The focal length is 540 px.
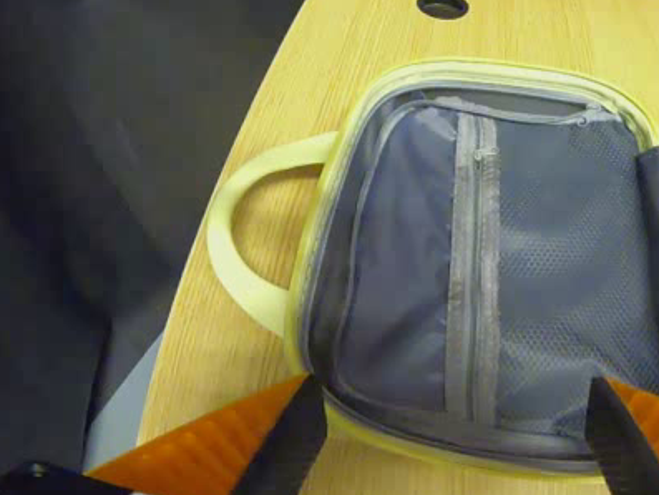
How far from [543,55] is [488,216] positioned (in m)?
0.29

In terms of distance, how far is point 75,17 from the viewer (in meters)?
0.62

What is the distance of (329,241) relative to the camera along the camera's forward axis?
311 millimetres

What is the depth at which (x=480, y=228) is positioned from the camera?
0.33 metres

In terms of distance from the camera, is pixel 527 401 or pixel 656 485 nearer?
pixel 656 485

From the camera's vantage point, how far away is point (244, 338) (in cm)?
33.7

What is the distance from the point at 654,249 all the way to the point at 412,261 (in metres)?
0.16

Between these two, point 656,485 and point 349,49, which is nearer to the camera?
point 656,485

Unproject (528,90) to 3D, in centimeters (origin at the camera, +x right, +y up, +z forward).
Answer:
(14.8, 13.4, 36.2)

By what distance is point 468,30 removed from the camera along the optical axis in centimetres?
51.1

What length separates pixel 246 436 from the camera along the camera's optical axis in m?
0.12

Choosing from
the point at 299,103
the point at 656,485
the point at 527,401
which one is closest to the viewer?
the point at 656,485

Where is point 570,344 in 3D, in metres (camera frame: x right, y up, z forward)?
(0.134, -0.068, 0.279)

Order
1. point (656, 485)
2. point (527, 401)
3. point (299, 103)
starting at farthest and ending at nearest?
point (299, 103)
point (527, 401)
point (656, 485)

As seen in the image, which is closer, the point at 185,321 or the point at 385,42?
the point at 185,321

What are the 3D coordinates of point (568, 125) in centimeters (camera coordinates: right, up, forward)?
(17.8, 10.2, 35.8)

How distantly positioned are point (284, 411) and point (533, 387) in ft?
0.61

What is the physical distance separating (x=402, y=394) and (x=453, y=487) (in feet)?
0.24

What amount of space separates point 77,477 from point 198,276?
276mm

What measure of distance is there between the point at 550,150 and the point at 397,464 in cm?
26.2

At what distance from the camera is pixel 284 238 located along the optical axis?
14.88 inches

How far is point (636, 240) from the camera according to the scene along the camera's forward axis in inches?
11.96

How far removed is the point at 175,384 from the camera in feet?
1.06
